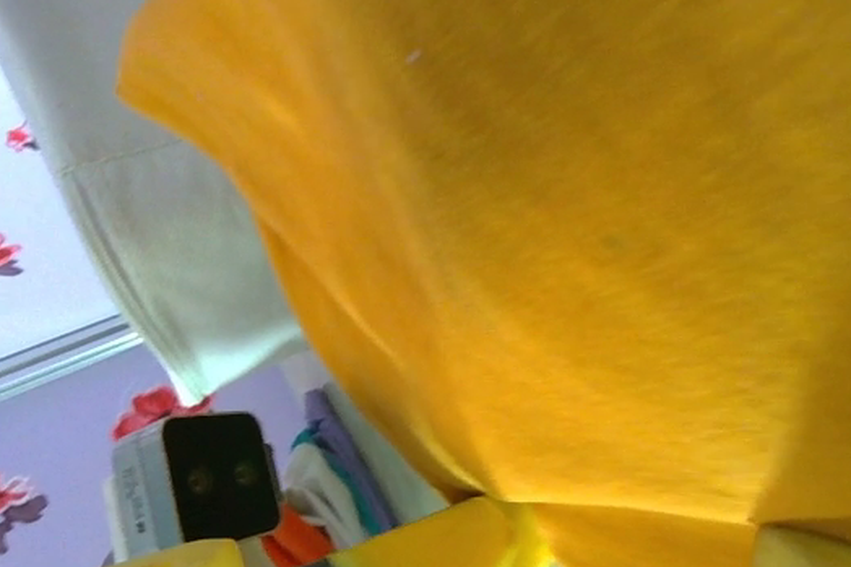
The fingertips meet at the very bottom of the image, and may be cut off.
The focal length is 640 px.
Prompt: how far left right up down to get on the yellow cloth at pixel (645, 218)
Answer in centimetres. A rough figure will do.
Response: Right by 2 centimetres, up by 5 centimetres

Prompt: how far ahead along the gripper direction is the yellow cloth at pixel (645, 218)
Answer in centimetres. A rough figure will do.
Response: 1 centimetre

